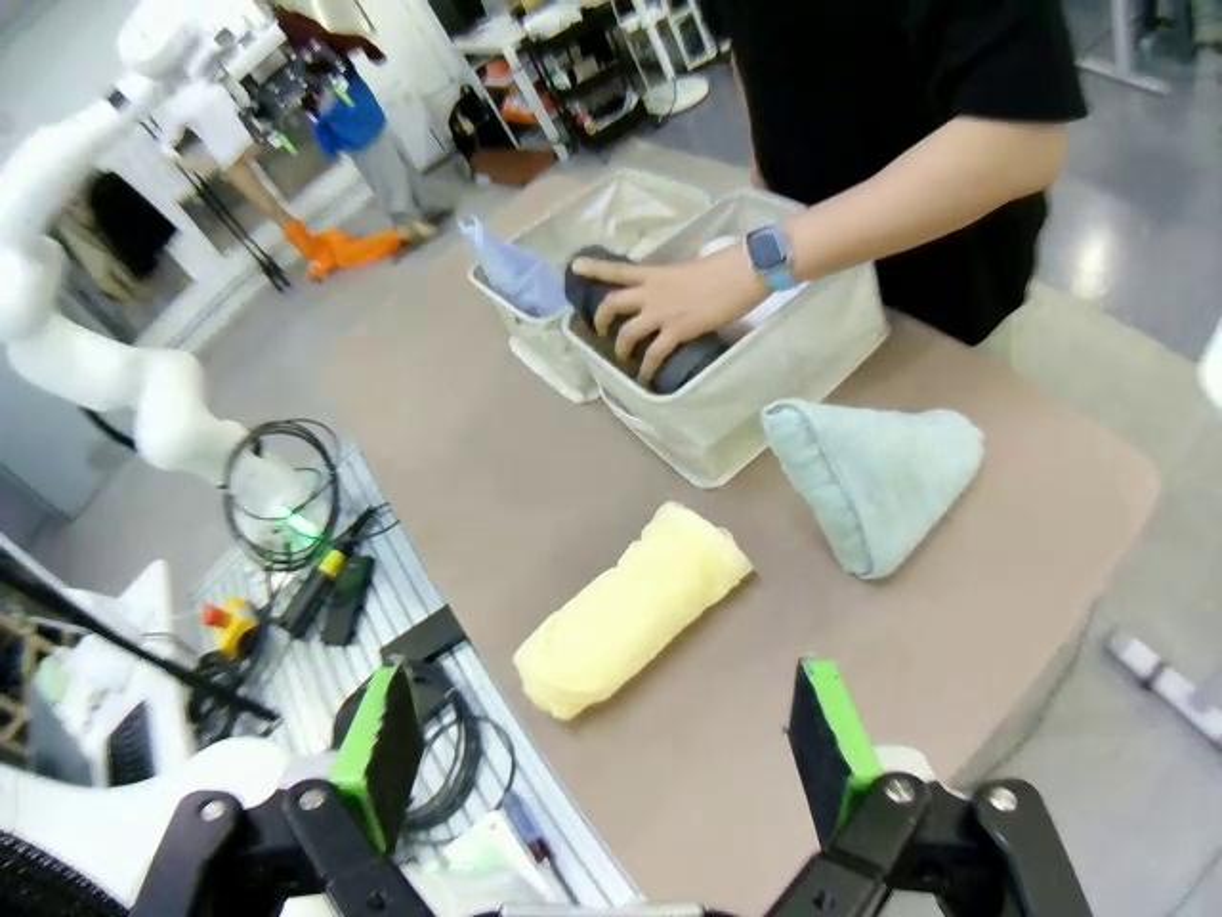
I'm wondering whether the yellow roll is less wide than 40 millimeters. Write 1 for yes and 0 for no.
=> 0
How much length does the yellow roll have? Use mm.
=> I make the yellow roll about 223 millimeters.
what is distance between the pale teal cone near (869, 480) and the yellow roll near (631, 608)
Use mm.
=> Just about 225 millimeters.
